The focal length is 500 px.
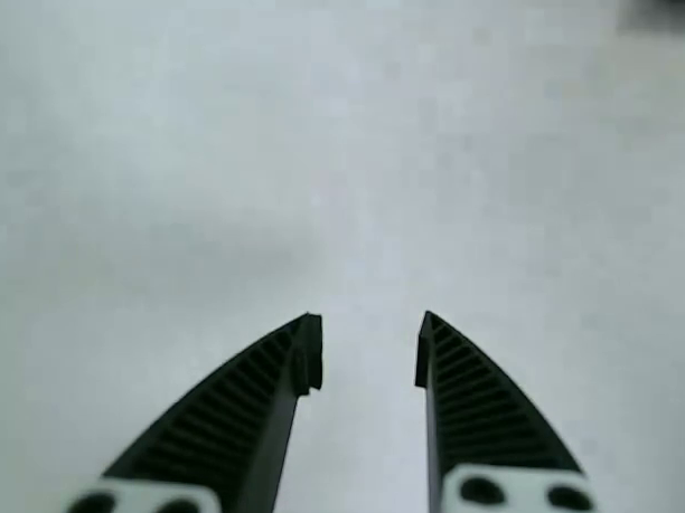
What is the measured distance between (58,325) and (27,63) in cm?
9.3

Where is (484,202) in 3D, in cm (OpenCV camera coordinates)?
(4.6, -1.7, 16.3)

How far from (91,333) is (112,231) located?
41 millimetres

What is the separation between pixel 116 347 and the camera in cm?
19.1

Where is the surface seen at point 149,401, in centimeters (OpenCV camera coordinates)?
(-7.4, 5.6, 19.6)

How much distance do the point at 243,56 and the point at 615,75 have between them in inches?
4.46

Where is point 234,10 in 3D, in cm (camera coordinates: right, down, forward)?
(-3.4, -7.6, 15.8)

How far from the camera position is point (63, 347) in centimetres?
19.4

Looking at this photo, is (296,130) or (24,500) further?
(24,500)

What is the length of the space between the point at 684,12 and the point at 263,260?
14.9 centimetres

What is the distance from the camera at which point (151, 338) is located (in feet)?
0.62

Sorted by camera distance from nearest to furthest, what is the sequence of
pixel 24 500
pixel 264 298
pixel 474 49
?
pixel 474 49
pixel 264 298
pixel 24 500

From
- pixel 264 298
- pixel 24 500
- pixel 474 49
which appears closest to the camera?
pixel 474 49

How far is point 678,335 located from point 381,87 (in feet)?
0.42

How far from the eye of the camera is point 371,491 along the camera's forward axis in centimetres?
19.5

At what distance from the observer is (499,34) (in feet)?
0.50

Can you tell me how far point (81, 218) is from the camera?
180mm

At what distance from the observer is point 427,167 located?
163mm

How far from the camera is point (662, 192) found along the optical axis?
0.514 feet

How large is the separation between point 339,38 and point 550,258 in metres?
0.10

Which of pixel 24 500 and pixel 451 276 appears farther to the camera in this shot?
pixel 24 500

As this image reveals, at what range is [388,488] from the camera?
0.19 metres
